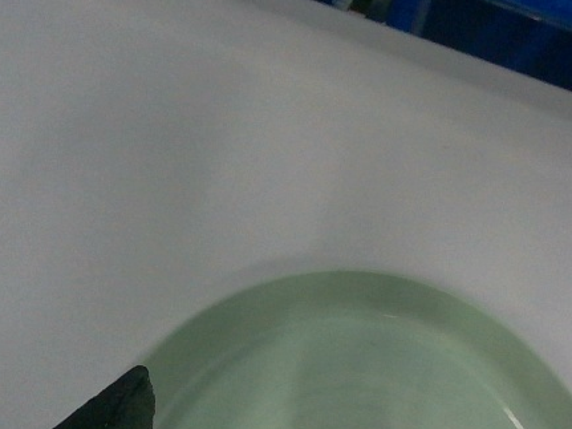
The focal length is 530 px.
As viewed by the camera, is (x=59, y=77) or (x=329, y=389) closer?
(x=329, y=389)

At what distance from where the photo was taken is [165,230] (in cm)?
22.4

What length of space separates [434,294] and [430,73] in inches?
6.05

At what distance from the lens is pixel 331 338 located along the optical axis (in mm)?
199

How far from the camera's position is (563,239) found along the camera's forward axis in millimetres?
249

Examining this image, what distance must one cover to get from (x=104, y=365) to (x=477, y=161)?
0.20 metres

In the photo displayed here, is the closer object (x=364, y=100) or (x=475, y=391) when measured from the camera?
(x=475, y=391)

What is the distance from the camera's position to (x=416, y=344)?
0.660 ft

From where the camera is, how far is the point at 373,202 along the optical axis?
0.25 m

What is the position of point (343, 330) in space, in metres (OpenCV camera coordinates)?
(0.022, 0.045, 0.201)

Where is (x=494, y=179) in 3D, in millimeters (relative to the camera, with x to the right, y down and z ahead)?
(106, -17, 265)

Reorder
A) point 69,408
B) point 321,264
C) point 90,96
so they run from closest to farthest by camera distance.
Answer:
point 69,408
point 321,264
point 90,96

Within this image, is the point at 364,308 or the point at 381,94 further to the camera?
the point at 381,94

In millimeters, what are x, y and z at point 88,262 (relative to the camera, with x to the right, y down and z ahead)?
(-76, 19, 212)

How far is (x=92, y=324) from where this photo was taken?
7.73 inches

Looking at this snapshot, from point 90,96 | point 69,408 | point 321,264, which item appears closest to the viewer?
point 69,408

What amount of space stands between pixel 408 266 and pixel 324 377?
66 millimetres

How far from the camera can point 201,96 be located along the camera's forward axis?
0.892ft

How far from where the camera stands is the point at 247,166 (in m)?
0.25

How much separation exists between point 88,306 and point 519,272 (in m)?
0.18

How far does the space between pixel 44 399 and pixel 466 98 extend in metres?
0.25

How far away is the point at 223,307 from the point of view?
0.19 meters

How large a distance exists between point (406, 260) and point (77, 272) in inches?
5.27
